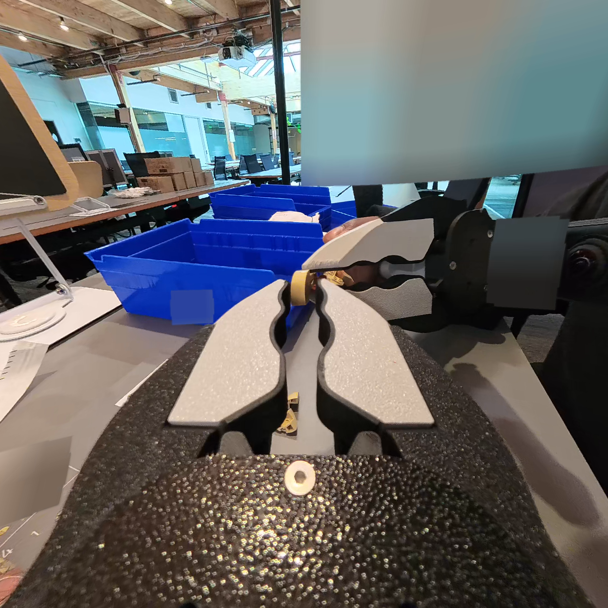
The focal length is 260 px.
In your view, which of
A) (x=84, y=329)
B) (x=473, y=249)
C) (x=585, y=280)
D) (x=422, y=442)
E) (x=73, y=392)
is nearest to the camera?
(x=422, y=442)

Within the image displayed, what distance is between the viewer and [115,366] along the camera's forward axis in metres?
0.303

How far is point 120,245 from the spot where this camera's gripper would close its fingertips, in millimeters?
378

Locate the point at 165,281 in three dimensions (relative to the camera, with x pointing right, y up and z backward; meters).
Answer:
(-0.181, 0.029, -0.334)

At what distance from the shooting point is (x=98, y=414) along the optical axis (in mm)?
246

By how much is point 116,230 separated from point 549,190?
2248 millimetres

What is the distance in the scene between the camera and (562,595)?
40 mm

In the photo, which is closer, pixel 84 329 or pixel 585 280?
pixel 585 280

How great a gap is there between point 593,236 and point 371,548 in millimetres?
177

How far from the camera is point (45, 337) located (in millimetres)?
351

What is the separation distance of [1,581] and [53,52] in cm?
840.9

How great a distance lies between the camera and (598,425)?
202 mm

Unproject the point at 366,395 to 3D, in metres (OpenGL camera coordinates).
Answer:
(0.017, -0.025, -0.069)

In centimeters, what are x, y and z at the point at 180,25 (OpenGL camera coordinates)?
(-223.8, 504.5, -461.6)

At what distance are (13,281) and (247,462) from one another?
2699 mm

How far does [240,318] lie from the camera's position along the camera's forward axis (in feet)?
0.318

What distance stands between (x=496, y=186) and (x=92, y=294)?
5.686 meters

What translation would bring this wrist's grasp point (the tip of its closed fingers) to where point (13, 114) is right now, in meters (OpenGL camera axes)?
(-0.433, 0.273, -0.239)

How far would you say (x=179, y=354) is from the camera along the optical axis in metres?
0.081

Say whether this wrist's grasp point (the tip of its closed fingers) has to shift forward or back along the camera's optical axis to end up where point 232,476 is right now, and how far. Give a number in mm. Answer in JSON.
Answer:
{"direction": "back", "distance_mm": 94}

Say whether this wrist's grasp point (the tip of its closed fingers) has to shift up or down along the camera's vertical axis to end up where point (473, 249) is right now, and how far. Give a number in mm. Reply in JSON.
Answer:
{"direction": "up", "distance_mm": 28}

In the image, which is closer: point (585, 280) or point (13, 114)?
point (585, 280)

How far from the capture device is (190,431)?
0.061 metres

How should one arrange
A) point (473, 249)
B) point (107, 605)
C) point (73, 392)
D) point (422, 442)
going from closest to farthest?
point (107, 605) < point (422, 442) < point (473, 249) < point (73, 392)

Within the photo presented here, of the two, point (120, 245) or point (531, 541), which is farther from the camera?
point (120, 245)

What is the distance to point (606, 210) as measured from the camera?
0.235 metres

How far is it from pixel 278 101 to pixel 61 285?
1.360 m
